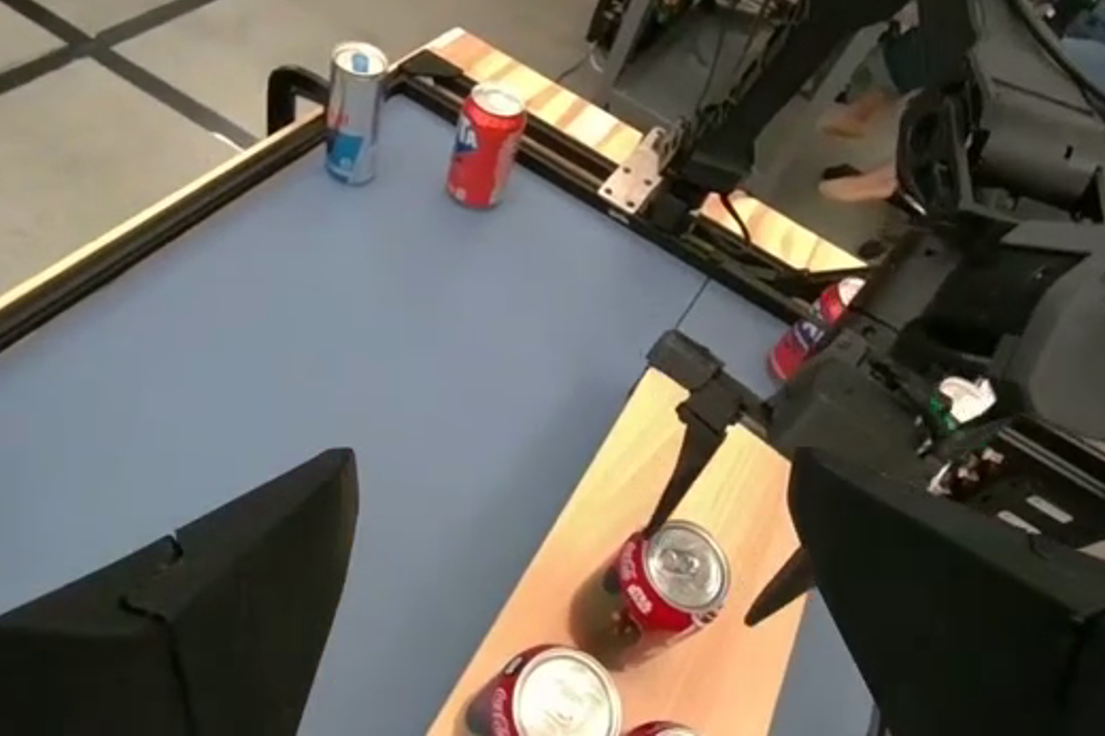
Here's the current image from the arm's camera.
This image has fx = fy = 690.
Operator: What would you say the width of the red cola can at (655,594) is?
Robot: A grasp on the red cola can at (655,594) requires a jaw opening of about 58 mm.
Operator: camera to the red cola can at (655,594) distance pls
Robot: The z-distance from the camera to the red cola can at (655,594) is 385 mm.
